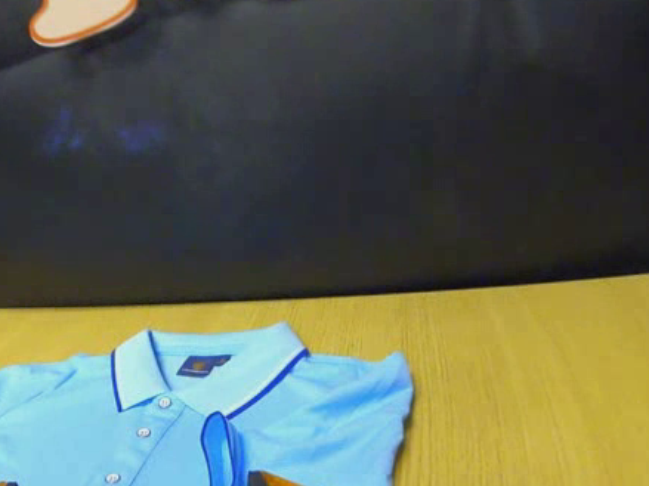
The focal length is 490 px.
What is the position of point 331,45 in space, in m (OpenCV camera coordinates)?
(0.022, -0.197, 0.394)

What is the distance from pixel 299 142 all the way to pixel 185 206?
13.6 cm

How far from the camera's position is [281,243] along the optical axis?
47.3 centimetres

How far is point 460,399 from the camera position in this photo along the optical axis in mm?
315

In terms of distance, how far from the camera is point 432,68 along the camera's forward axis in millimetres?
398

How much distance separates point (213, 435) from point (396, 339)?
19.0cm

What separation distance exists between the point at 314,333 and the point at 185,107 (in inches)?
10.41

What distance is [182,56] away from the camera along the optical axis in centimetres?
39.8

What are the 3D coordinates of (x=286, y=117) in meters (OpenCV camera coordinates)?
(-0.028, -0.129, 0.421)

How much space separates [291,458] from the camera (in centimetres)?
26.3

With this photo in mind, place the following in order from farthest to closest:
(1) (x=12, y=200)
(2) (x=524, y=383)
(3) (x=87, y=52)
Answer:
(1) (x=12, y=200) → (3) (x=87, y=52) → (2) (x=524, y=383)

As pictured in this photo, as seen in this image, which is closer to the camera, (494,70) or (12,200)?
(494,70)

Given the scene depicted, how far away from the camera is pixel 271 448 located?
27.4 centimetres

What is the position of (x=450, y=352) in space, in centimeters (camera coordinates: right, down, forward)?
(10.9, 9.4, 37.2)

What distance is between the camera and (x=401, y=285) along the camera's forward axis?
19.13 inches

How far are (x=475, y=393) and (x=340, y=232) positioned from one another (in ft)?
0.72

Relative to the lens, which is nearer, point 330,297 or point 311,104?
point 311,104

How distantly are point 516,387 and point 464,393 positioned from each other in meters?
0.04

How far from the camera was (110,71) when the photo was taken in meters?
0.40

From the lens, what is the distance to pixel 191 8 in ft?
1.25

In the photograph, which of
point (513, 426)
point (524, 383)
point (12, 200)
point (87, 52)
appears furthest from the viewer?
point (12, 200)

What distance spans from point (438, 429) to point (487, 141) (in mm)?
282

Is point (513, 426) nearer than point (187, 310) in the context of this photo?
Yes
